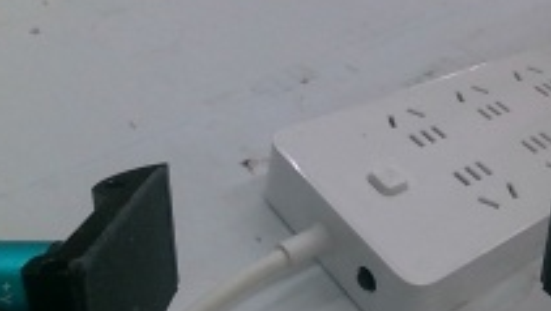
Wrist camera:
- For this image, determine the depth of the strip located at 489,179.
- 21.3 centimetres.
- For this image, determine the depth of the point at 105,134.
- 26.1 centimetres.
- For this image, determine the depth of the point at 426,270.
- 17.4 centimetres.
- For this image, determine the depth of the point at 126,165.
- 24.6 centimetres.
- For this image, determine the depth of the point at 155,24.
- 34.3 centimetres.
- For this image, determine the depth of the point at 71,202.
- 22.6 centimetres.
